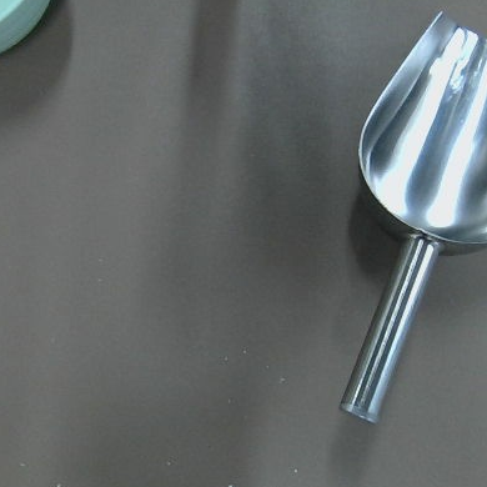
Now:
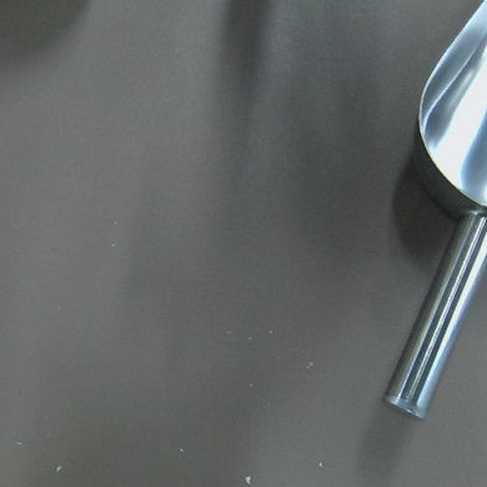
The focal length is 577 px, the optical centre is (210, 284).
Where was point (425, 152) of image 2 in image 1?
[366, 187]
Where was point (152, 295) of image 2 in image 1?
[136, 324]
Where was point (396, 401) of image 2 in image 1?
[350, 408]
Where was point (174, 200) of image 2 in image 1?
[152, 237]
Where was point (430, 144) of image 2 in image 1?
[373, 176]
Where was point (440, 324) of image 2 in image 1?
[386, 336]
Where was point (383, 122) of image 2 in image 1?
[336, 157]
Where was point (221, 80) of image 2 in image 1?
[189, 128]
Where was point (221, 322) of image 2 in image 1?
[199, 345]
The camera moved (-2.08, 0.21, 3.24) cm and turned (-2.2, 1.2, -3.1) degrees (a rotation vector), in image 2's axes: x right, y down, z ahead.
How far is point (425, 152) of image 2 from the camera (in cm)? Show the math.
In image 1: (366, 187)
Lens distortion: small
Corrected for the turn = (366, 187) rotated by (2.2, -1.2, 3.1) degrees = (360, 173)
Disparity in x = 360 − 425 = -65 px
Pixels from centre = 360 − 210 = 150 px
Depth = (focal length × move right − pixels from centre × move ahead) ÷ disparity = (577 × (-2.08) − 150 × 3.24) ÷ (-65) = (-1200.16 − 486) ÷ (-65) = -1686.16 ÷ (-65) = 25.9 cm
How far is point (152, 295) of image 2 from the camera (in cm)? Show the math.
In image 1: (136, 324)
Lens distortion: small
Corrected for the turn = (136, 324) rotated by (2.2, -1.2, 3.1) degrees = (122, 297)
Disparity in x = 122 − 152 = -30 px
Pixels from centre = 122 − 210 = -88 px
Depth = (focal length × move right − pixels from centre × move ahead) ÷ disparity = (577 × (-2.08) − (-88) × 3.24) ÷ (-30) = (-1200.16 − (-285.12)) ÷ (-30) = -915.04 ÷ (-30) = 30.5 cm
